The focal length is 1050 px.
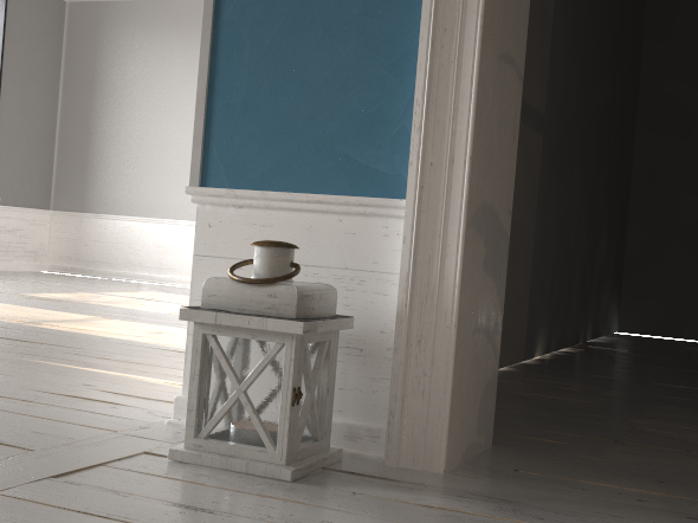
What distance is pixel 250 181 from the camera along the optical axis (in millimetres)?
2526

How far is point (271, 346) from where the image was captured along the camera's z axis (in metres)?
2.16

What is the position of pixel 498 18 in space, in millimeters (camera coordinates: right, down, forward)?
(341, -555, 2408)

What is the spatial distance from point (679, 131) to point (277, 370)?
6.45m

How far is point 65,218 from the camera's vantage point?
9.99m

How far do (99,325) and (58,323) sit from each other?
0.20 m

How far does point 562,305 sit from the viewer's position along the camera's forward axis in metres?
5.85

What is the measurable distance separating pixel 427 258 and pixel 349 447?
1.55 feet

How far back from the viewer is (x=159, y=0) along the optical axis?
9.65 m

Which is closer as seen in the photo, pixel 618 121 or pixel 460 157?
pixel 460 157

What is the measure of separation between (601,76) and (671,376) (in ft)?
7.28

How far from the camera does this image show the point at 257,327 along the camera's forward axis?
212 cm

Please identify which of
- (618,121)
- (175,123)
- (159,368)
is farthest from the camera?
(175,123)

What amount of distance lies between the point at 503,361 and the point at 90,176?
6.24m

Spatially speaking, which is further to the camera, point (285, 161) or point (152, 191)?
point (152, 191)

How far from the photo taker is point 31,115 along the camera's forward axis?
9680mm

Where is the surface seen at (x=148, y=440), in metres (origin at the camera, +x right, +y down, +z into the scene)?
(-0.46, 0.41, 2.36)

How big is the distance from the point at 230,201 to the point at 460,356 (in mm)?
669

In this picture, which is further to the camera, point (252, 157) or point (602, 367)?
point (602, 367)

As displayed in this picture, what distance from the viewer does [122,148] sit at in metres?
9.77

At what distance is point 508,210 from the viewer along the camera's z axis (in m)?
2.65

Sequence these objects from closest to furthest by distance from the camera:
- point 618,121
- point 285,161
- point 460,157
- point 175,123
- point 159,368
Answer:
point 460,157 → point 285,161 → point 159,368 → point 618,121 → point 175,123

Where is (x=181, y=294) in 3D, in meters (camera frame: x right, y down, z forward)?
(-1.32, 0.26, 8.22)
